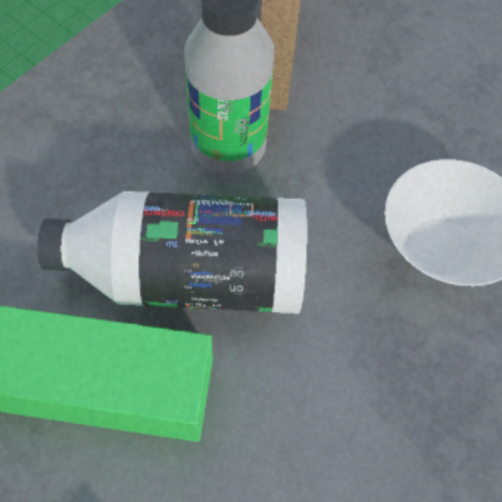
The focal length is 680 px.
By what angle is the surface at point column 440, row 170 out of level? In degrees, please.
59
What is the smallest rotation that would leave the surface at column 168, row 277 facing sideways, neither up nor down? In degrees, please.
36
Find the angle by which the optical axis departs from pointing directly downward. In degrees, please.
27
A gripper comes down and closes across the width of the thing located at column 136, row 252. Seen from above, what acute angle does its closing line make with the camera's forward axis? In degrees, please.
2
